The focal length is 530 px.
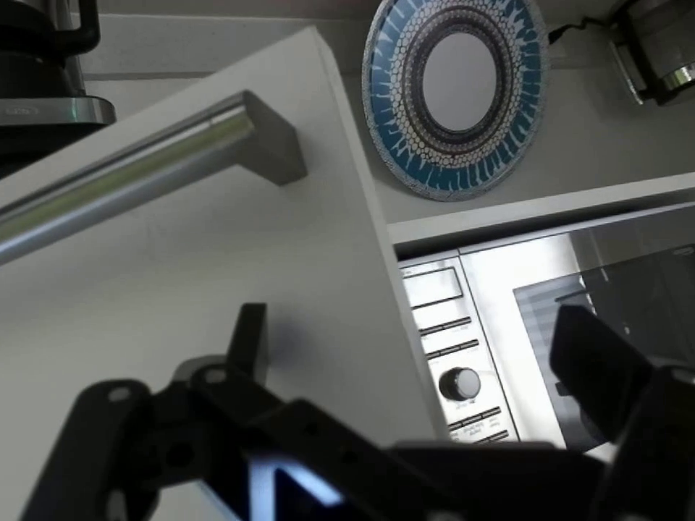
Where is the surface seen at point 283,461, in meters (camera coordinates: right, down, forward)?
(-0.011, 0.033, 0.087)

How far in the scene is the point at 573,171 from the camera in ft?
3.849

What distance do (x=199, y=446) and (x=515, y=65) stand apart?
1.054 metres

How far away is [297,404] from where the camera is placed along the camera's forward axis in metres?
0.096

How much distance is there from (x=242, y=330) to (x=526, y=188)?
1055mm

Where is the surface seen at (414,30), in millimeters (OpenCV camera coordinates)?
(110, -384, 898)

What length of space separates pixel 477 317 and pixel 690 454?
0.422m

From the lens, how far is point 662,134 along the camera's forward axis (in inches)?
52.27

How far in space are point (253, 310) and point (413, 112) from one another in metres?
0.845

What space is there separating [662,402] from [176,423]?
3.73 inches

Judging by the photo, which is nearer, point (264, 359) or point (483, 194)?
point (264, 359)

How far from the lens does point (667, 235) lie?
25.33 inches

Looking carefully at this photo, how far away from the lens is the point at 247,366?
0.123 metres

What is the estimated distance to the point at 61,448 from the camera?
88 mm

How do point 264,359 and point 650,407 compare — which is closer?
point 650,407

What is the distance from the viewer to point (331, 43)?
0.968m

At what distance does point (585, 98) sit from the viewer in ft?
4.114

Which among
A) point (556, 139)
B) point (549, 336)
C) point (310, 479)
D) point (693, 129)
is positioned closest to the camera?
point (310, 479)

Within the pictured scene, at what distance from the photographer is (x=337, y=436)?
0.089 metres

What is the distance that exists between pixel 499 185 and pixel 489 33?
0.281 metres

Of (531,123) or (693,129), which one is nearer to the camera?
(531,123)

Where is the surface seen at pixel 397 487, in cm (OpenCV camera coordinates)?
(0.7, 3.2, 7.5)

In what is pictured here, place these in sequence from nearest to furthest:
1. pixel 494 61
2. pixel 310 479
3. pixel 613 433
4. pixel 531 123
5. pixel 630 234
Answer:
pixel 310 479 → pixel 613 433 → pixel 630 234 → pixel 494 61 → pixel 531 123
